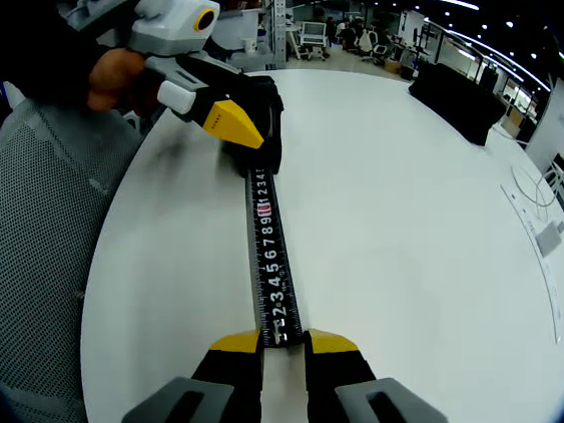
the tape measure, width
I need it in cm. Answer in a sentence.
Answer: That'd be about 2.5 centimeters.
